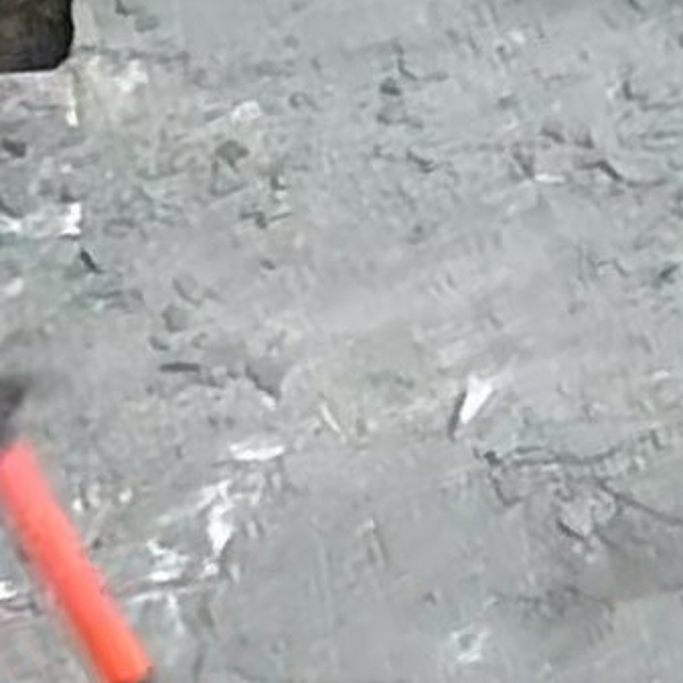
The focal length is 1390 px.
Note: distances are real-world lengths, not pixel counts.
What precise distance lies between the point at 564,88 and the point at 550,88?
10 mm

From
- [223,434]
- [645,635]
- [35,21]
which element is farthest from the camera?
[35,21]

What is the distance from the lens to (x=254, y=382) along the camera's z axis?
2.752 ft

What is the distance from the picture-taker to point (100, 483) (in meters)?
0.800

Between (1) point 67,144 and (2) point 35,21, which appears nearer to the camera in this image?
(1) point 67,144

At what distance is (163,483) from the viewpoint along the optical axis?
2.623 feet

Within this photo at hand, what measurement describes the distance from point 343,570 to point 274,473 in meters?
0.074

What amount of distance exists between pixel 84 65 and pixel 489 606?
496 mm

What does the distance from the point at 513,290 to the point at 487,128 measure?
5.72 inches

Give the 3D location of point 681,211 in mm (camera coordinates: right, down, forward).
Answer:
(225, -86, 901)

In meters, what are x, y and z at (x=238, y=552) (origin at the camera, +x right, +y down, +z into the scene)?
(-0.057, 0.117, 0.773)

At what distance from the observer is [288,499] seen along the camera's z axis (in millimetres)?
793

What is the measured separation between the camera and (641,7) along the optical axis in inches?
40.54

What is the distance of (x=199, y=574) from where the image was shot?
30.15 inches

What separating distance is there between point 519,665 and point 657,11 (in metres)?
0.537

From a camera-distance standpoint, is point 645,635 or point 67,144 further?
point 67,144

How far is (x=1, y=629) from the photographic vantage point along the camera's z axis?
75.3cm

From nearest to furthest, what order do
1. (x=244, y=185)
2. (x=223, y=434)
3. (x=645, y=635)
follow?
(x=645, y=635) → (x=223, y=434) → (x=244, y=185)

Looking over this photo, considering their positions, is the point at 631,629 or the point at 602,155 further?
the point at 602,155

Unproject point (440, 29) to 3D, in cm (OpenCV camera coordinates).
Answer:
(7.3, -22.7, 101.7)

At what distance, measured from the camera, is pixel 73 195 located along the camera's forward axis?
0.928m

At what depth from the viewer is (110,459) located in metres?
0.808

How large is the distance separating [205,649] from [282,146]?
0.365 meters
